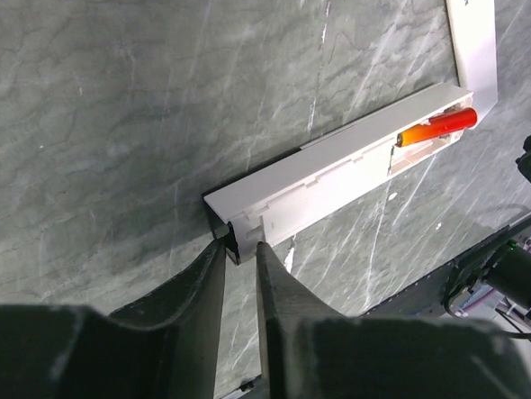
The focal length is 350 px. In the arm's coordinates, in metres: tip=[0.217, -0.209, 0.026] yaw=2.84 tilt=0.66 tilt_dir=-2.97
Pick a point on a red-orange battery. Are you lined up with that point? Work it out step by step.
Red-orange battery: pixel (445, 123)
Going straight down, the gripper lands at: (241, 248)
Gap right in the picture ≈ 0.111 m
Gap up in the picture ≈ 0.036 m
Picture right, in the arm's axes = (cos(yaw), sin(yaw)) = (cos(2.84), sin(2.84)) = (-0.955, 0.297)
Picture up, in the arm's axes = (-sin(yaw), cos(yaw)) = (-0.297, -0.955)
Move = gap right * picture right + gap up * picture up = 0.111 * (-0.955, 0.297) + 0.036 * (-0.297, -0.955) = (-0.117, -0.001) m
New position = tip + move = (0.217, -0.209) + (-0.117, -0.001) = (0.100, -0.210) m
Length of the move = sqrt((-0.117)^2 + (-0.001)^2) = 0.117 m
Lined up (within 0.02 m)? 0.117 >= 0.02, so no
